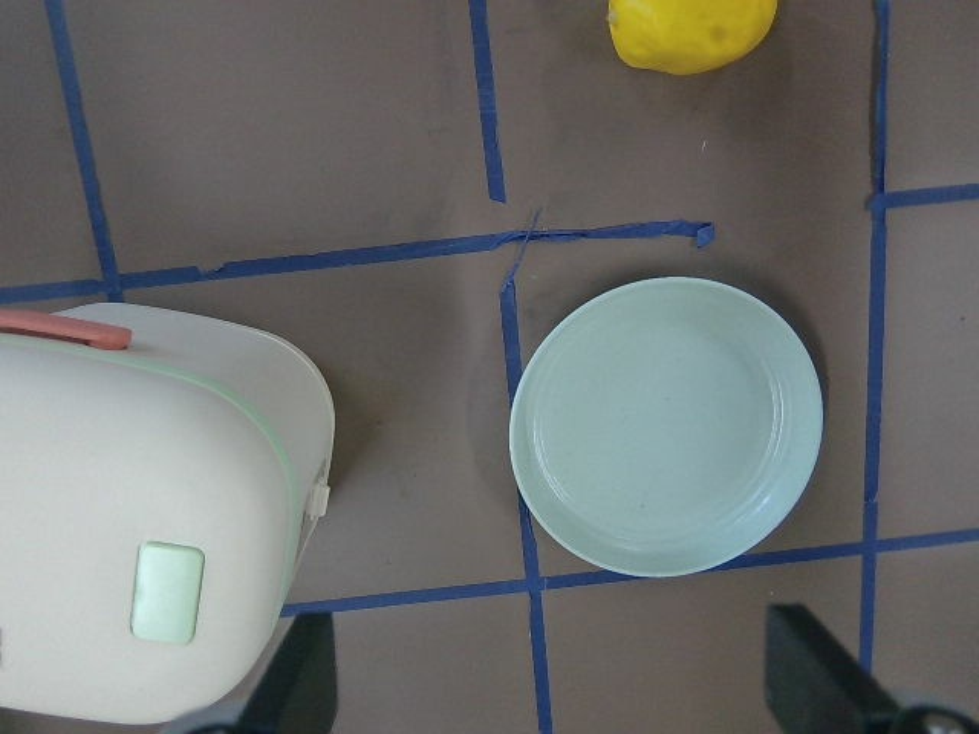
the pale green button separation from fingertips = 19.5 centimeters
